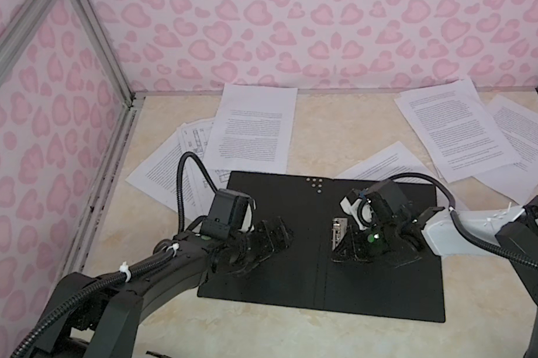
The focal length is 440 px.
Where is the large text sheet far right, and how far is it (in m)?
(455, 126), 1.153 m
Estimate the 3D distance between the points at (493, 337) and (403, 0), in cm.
75.1
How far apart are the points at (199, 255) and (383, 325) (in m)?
0.415
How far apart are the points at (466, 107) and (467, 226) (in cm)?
64.2
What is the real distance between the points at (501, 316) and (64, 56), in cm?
107.8
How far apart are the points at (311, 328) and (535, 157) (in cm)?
68.4
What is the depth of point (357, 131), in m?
1.145
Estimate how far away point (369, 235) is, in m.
0.828
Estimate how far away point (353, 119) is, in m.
1.178
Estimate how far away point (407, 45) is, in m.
1.153
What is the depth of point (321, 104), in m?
1.211
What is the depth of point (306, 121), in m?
1.170
